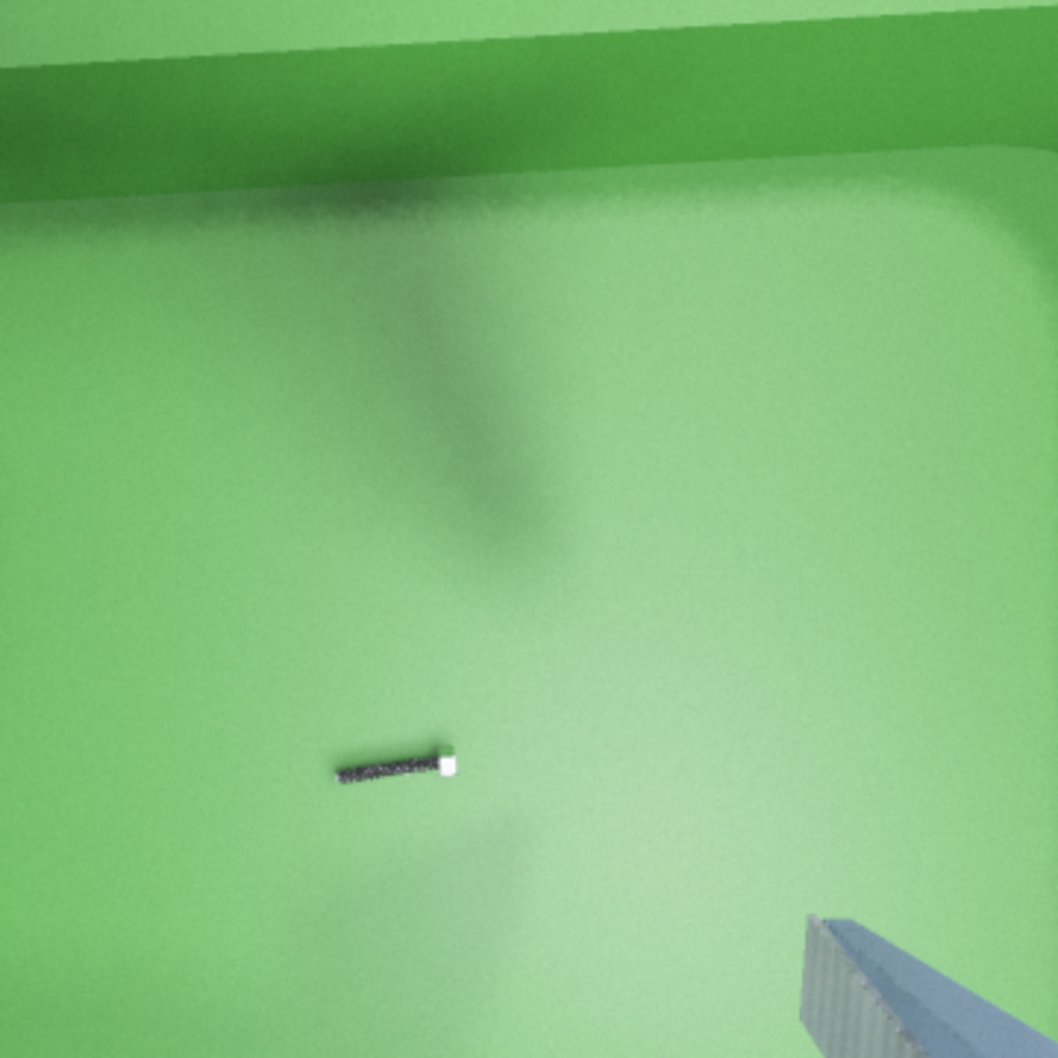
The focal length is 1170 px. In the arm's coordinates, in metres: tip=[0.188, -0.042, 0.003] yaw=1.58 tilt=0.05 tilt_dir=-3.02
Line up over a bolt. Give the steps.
Bolt: pixel (401, 768)
Spot straight below the gripper: (349, 754)
Offset right in the image ≈ 0.008 m
Offset up in the image ≈ -0.002 m
Image right, in the arm's axes = (cos(yaw), sin(yaw)) = (cos(1.58), sin(1.58)) = (-0.009, 1.000)
Image up, in the arm's axes = (-sin(yaw), cos(yaw)) = (-1.000, -0.009)
Move = offset right × image right + offset up × image up = 0.008 × (-0.009, 1.000) + (-0.002) × (-1.000, -0.009) = (0.002, 0.008) m
Target = tip + move = (0.188, -0.042) + (0.002, 0.008) = (0.190, -0.034) m
Distance to move = √(0.002² + 0.008²) = 0.008 m
Lined up before moving (within 0.02 m)? 0.008 < 0.02, so yes
